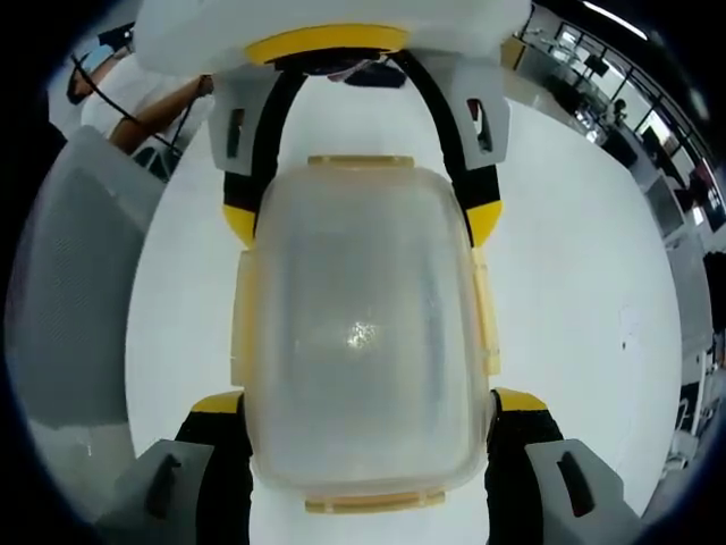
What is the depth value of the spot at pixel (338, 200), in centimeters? 11.8 centimeters
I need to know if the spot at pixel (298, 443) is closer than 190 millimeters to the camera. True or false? True
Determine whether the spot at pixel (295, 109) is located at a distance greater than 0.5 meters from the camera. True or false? False
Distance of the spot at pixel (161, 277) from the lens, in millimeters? 171 millimeters
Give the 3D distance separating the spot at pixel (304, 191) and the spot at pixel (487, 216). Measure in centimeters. 10.2 centimeters
